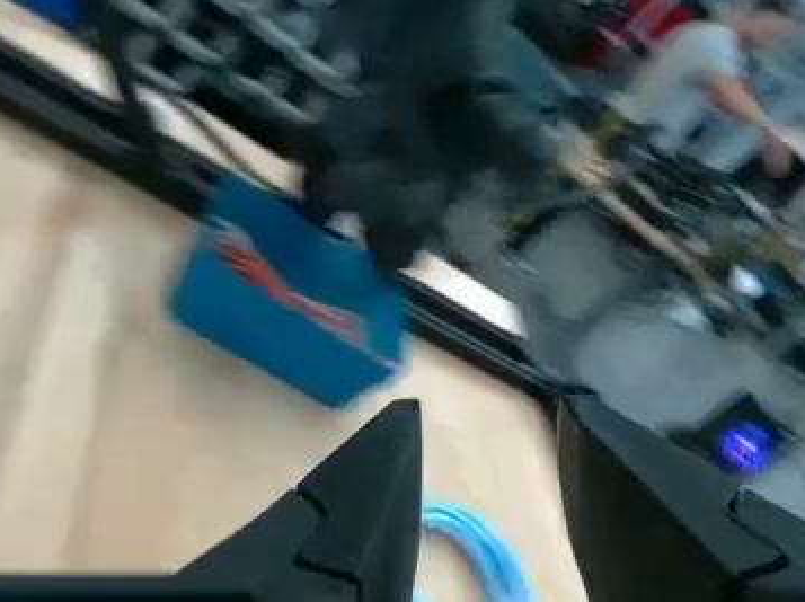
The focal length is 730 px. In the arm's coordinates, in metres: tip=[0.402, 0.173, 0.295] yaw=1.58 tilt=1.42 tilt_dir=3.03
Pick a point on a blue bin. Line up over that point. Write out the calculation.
Blue bin: at (294, 321)
Going straight down, the gripper lands: below the picture
Error right in the picture ≈ 0.053 m
Error up in the picture ≈ 0.362 m
Picture right, in the arm's axes = (cos(yaw), sin(yaw)) = (cos(1.58), sin(1.58)) = (-0.009, 1.000)
Picture up, in the arm's axes = (-sin(yaw), cos(yaw)) = (-1.000, -0.009)
Move = error right × picture right + error up × picture up = 0.053 × (-0.009, 1.000) + 0.362 × (-1.000, -0.009) = (-0.362, 0.050) m
New position = tip + move = (0.402, 0.173) + (-0.362, 0.050) = (0.040, 0.223) m
Distance to move = √((-0.362)² + 0.050²) = 0.365 m
Lined up to begin with (within 0.02 m)? 0.365 ≥ 0.02, so no
